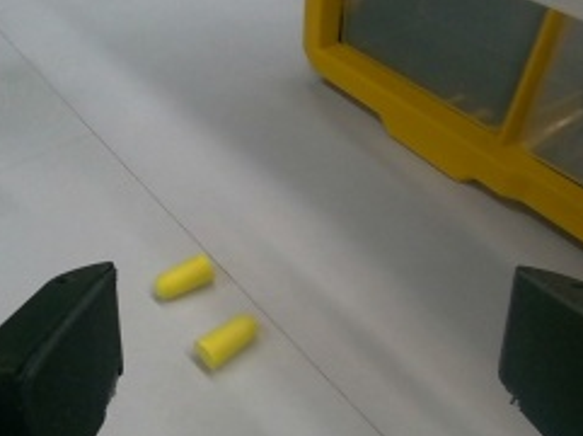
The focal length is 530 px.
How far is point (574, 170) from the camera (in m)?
0.221
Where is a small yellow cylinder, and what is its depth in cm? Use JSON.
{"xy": [233, 335], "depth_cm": 19.3}
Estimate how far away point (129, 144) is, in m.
0.286
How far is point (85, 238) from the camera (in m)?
0.241
